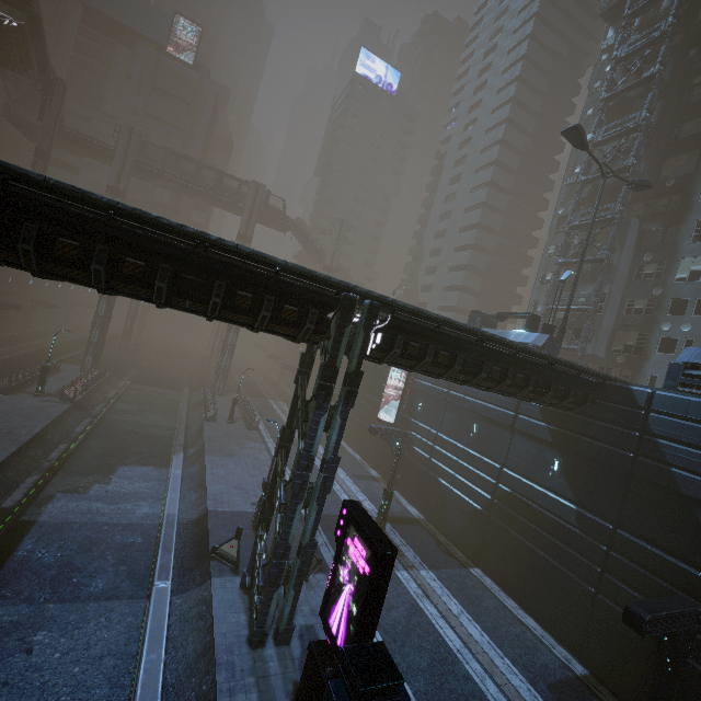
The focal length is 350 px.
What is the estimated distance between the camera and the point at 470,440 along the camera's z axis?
22969 mm

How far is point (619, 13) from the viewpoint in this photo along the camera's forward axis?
1438 inches

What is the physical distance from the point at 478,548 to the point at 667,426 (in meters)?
12.0

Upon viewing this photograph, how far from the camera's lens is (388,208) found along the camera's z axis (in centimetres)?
7688

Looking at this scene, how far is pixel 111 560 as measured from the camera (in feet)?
49.2

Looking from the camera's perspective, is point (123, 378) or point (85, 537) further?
point (123, 378)

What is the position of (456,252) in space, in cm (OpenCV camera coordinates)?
(1558, -1445, 5166)

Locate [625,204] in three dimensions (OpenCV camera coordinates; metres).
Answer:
(23.14, -12.28, 29.44)

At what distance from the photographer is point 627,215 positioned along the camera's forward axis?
106 feet

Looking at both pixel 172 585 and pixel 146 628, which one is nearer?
pixel 146 628

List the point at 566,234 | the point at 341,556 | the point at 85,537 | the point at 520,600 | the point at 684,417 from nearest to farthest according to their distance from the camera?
1. the point at 341,556
2. the point at 684,417
3. the point at 85,537
4. the point at 520,600
5. the point at 566,234

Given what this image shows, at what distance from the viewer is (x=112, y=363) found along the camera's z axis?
46156mm

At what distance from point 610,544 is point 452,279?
40541mm

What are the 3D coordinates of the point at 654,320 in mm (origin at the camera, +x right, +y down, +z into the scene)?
(23875, -2366, 27531)

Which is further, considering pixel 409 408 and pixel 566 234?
pixel 566 234

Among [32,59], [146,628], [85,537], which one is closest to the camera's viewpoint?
[146,628]

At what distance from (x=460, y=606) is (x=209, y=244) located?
18670 mm

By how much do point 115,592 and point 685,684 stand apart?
817 inches

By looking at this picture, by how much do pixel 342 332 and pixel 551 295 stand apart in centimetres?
2958

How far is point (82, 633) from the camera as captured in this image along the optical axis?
11625mm

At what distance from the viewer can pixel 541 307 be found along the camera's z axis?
120 ft

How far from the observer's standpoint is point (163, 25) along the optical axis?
192ft

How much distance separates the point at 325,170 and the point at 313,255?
25722 mm
